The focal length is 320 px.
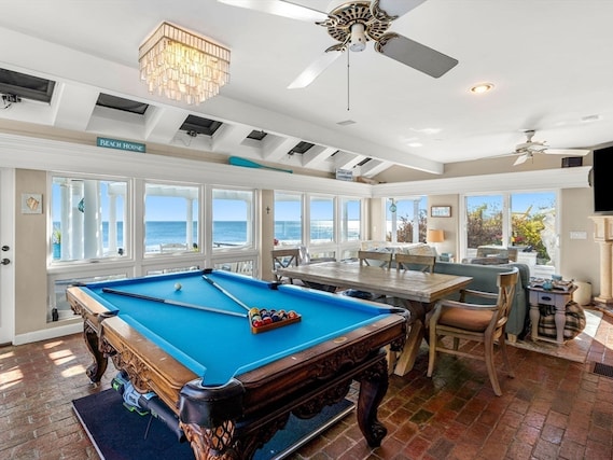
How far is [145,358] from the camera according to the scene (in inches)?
52.9

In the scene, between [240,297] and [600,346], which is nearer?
[240,297]

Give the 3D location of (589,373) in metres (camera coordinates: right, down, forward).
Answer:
(2.62, 1.32, 2.96)

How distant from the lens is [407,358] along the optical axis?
9.93 feet

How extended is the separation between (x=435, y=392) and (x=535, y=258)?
197 inches

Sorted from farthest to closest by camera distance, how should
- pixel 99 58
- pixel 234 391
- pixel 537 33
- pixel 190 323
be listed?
pixel 99 58
pixel 537 33
pixel 190 323
pixel 234 391

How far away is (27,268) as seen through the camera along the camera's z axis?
379 cm

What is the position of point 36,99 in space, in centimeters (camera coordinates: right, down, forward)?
(-313, -151, 378)

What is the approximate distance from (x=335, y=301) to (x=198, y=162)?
143 inches

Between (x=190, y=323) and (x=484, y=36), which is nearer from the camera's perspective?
(x=190, y=323)

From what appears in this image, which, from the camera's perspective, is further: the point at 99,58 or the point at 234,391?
the point at 99,58

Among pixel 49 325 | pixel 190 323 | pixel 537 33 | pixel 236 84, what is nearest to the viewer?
pixel 190 323

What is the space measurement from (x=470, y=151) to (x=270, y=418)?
624 cm

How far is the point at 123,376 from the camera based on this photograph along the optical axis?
216 cm

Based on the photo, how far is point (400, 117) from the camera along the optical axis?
4.26 metres

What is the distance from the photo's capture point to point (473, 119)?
421 cm

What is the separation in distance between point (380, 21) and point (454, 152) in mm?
5110

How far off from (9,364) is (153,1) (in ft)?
11.8

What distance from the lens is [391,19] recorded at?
1.71 m

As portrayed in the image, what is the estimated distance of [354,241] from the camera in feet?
26.9

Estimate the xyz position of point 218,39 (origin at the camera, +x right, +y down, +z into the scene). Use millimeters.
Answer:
(-671, -1447, 2461)

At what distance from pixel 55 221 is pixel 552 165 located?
26.3ft

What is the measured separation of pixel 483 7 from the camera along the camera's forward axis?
80.4 inches
